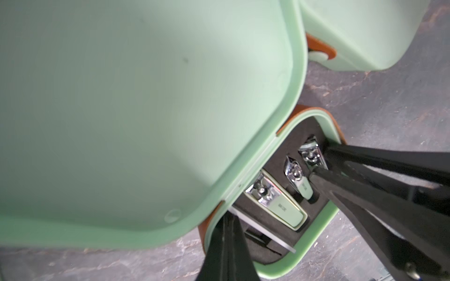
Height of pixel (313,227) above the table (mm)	18
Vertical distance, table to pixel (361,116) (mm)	0
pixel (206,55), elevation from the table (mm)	17
